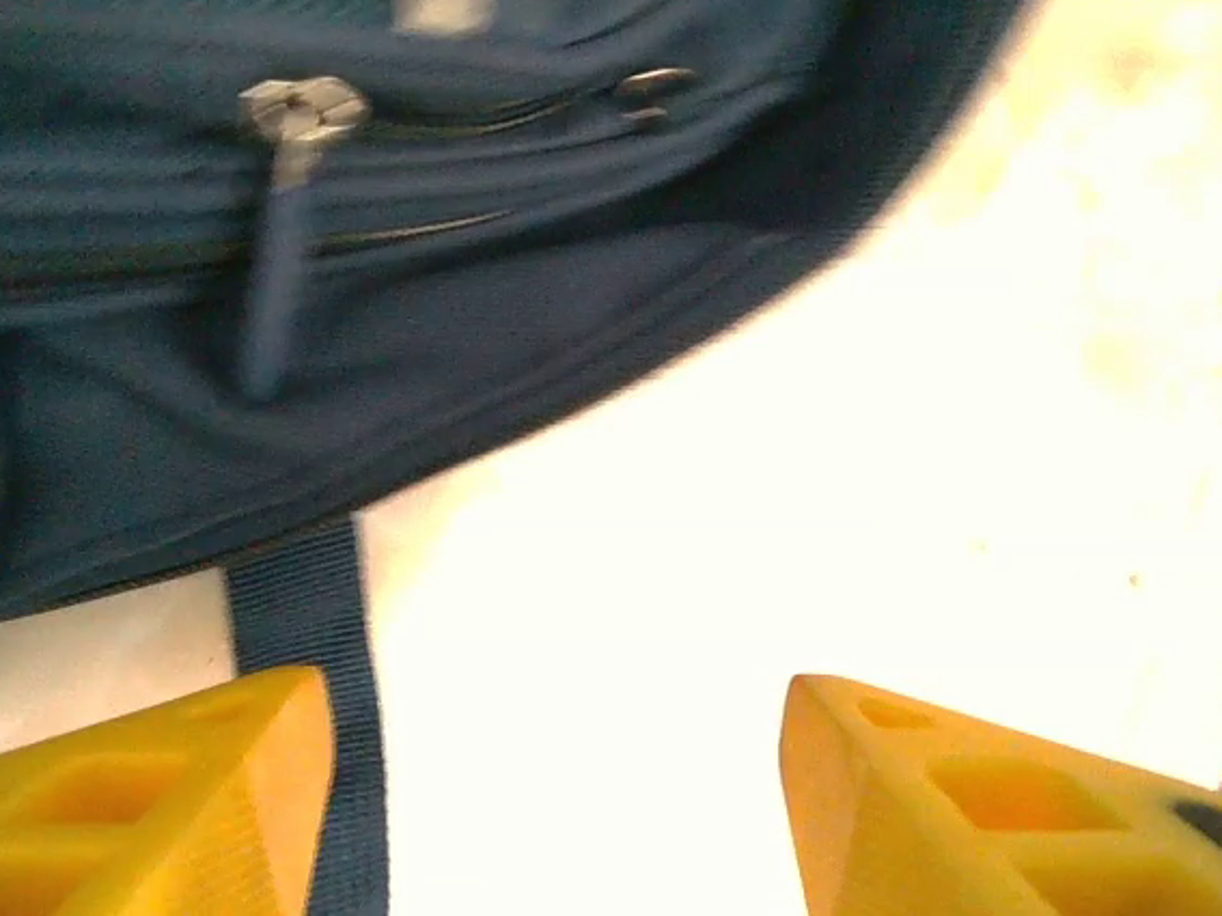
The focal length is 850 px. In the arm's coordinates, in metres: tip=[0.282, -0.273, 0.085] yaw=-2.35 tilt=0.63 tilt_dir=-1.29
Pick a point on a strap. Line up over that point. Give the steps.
Strap: pixel (296, 598)
Where the gripper would land: (428, 617)
Offset right in the image ≈ -0.024 m
Offset up in the image ≈ 0.004 m
Image right, in the arm's axes = (cos(yaw), sin(yaw)) = (cos(-2.35), sin(-2.35)) = (-0.703, -0.711)
Image up, in the arm's axes = (-sin(yaw), cos(yaw)) = (0.711, -0.703)
Move = offset right * image right + offset up * image up = -0.024 * (-0.703, -0.711) + 0.004 * (0.711, -0.703) = (0.020, 0.014) m
New position = tip + move = (0.282, -0.273) + (0.020, 0.014) = (0.302, -0.259) m
Length of the move = sqrt(0.020^2 + 0.014^2) = 0.024 m
Lined up before moving (within 0.02 m)? 0.024 >= 0.02, so no
